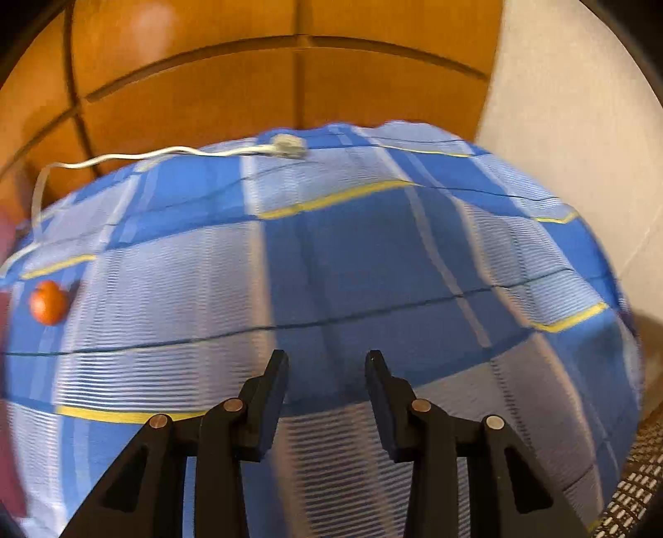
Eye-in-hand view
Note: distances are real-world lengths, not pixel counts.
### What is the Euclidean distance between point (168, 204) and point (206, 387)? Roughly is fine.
20 cm

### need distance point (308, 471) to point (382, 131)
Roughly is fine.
45 cm

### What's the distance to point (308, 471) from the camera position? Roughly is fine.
10 cm

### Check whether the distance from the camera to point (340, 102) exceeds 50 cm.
No

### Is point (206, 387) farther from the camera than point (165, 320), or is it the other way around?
Point (165, 320)

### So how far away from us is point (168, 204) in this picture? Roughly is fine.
22 cm

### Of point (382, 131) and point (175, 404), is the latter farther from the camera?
No

